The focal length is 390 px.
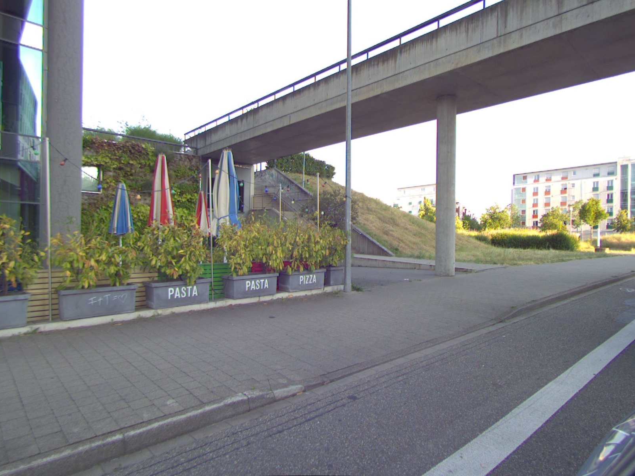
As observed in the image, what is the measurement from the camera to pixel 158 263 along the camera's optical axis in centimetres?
635

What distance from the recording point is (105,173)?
18.2 m

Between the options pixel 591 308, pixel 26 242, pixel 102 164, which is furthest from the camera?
pixel 102 164

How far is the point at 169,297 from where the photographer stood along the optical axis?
6437 millimetres

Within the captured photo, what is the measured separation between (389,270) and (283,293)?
671cm

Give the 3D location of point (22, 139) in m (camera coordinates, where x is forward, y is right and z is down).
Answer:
(12.00, -9.15, -2.95)

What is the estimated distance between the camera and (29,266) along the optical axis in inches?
202

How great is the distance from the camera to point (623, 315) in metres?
7.17

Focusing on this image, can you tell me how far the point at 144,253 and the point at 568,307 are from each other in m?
8.02

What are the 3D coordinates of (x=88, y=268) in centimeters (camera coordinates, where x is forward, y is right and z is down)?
(608, -357, 46)

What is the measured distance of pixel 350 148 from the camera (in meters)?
8.96

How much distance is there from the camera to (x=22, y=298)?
5.08 metres

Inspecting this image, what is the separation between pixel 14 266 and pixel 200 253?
8.37 ft

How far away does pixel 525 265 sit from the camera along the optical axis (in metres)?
15.7

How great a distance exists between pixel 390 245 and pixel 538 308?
13.5 m

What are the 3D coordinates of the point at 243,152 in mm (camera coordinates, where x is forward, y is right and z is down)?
(20933, -3989, -4425)

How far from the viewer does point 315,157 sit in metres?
30.2

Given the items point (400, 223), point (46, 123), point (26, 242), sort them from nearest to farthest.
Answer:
point (26, 242)
point (46, 123)
point (400, 223)

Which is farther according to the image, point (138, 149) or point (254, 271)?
point (138, 149)

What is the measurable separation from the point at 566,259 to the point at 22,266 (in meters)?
21.2

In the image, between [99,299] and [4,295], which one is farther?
[99,299]

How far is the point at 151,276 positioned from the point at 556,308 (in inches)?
299
